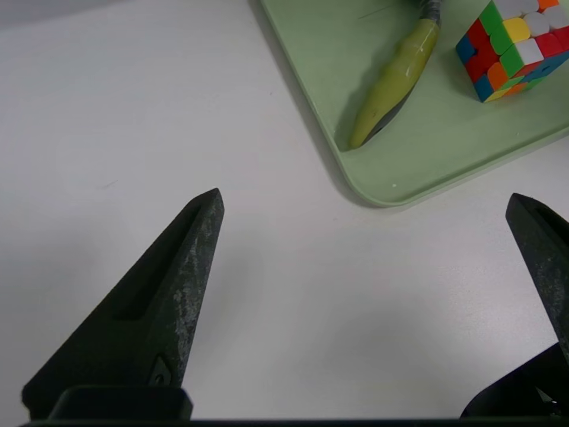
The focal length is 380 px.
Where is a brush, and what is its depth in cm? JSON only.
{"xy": [397, 77], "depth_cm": 27.4}
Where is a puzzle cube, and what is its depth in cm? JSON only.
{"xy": [515, 44], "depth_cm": 26.4}
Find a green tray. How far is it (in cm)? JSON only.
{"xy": [430, 160], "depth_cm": 29.7}
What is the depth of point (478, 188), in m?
0.30
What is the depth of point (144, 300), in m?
0.08
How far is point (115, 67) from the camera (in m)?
0.27
